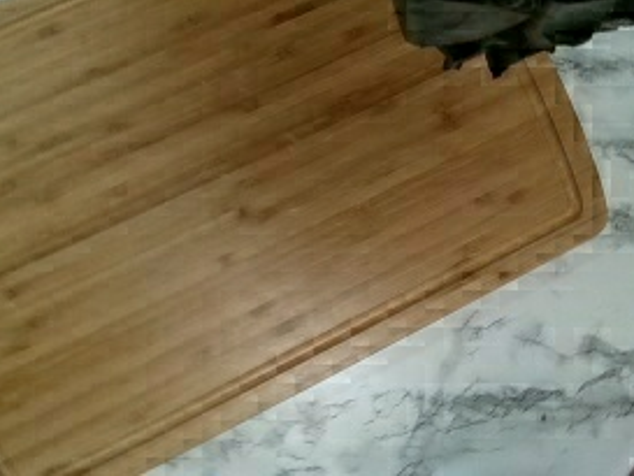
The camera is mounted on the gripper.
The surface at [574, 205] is 2 cm above the work surface.
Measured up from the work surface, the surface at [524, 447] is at 0 cm.
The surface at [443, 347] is 0 cm above the work surface.
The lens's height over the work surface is 45 cm.
